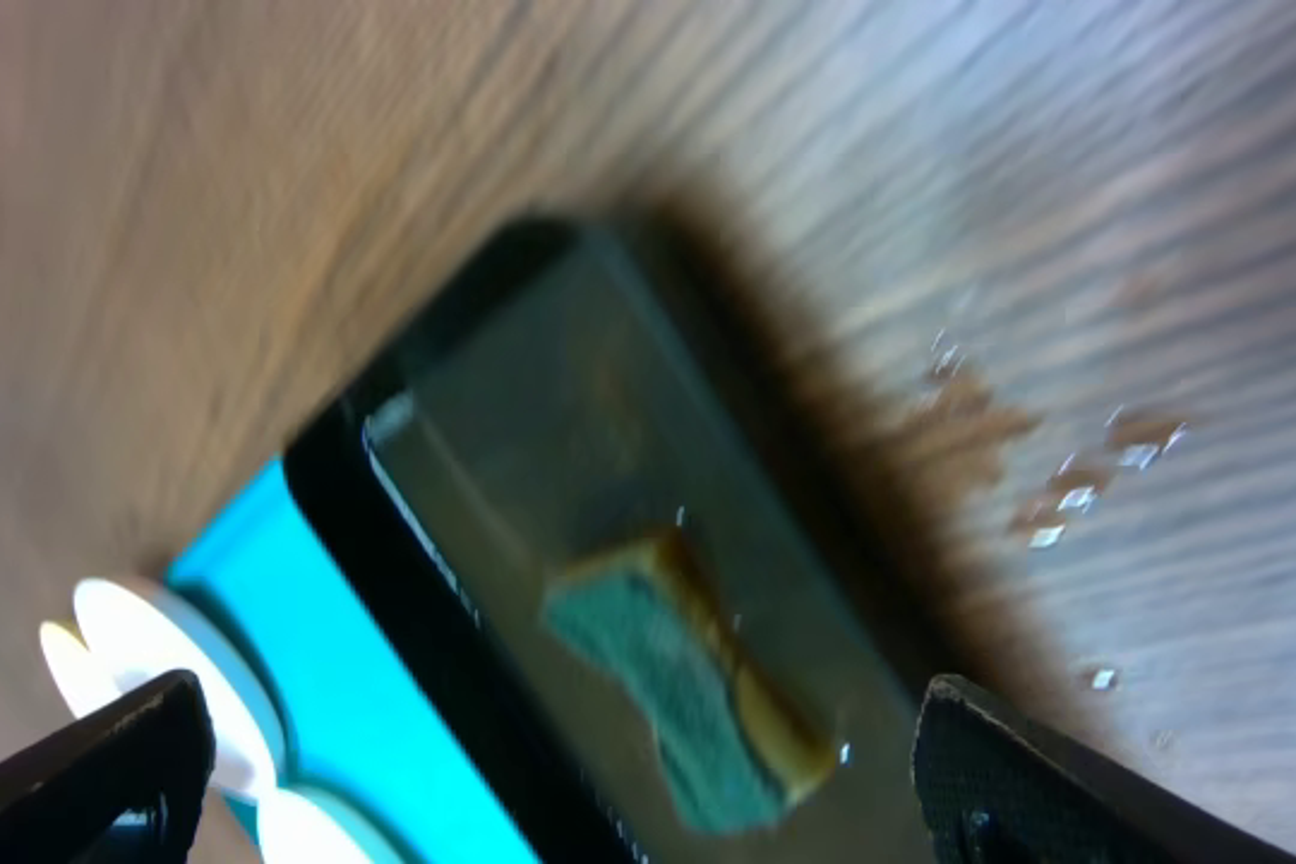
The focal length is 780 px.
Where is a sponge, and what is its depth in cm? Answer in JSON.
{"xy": [627, 608], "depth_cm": 23.5}
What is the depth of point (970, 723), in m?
0.083
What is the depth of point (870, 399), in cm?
19.8
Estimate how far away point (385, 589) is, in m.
0.307
